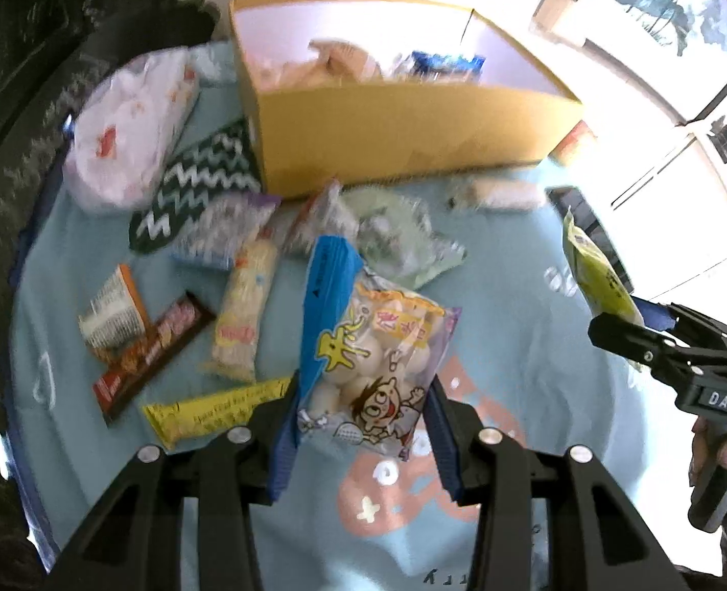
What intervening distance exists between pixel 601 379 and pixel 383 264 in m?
0.256

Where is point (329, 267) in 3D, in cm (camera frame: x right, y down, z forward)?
(-1.1, -0.9, 9.9)

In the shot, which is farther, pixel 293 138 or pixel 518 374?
pixel 518 374

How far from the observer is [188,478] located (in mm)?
61

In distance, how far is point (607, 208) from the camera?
0.340m

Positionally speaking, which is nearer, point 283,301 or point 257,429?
point 257,429

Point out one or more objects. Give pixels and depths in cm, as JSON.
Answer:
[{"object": "open yellow cardboard box", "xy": [405, 125], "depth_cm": 19.9}, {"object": "pale long pack", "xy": [241, 314], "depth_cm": 19.5}, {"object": "white plastic bag", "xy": [129, 120], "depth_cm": 19.0}, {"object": "yellow bar", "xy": [211, 411], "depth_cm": 17.0}, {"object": "light blue cloth", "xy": [492, 258], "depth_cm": 26.8}, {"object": "pale green pack", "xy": [405, 243], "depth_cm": 22.3}]

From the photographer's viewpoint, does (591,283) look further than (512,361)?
No

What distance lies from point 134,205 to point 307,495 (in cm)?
27.1

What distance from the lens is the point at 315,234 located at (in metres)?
0.214

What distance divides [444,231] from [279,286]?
0.488 ft

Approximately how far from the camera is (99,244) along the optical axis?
206 millimetres

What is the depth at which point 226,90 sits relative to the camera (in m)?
0.289

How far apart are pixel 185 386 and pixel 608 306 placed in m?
0.263

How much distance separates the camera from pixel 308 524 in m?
0.170

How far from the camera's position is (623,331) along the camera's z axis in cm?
11.8

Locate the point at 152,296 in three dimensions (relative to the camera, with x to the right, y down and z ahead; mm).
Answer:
(-163, 0, 204)
